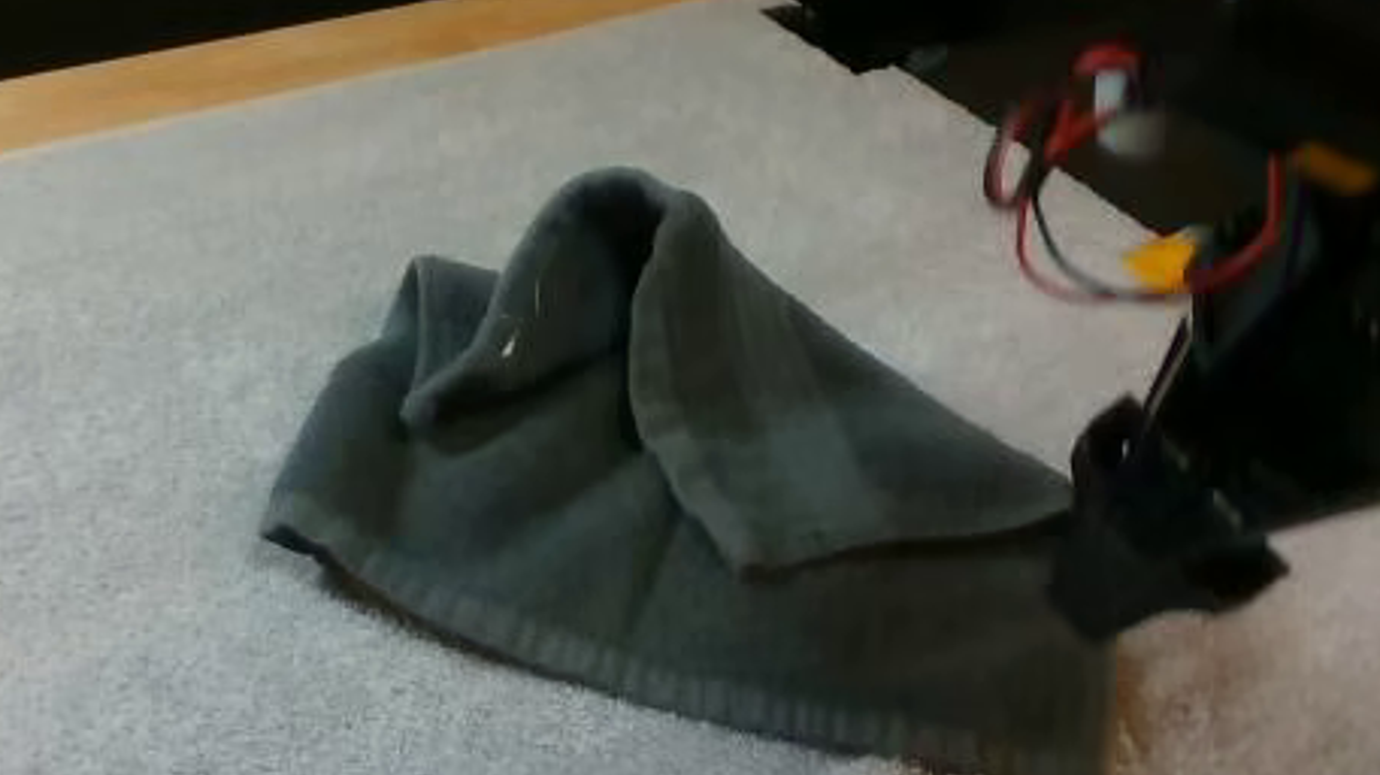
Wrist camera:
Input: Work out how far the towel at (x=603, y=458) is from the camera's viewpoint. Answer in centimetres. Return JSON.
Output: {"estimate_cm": 62.2}
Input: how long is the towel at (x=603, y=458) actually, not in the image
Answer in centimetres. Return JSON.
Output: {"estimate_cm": 27.7}
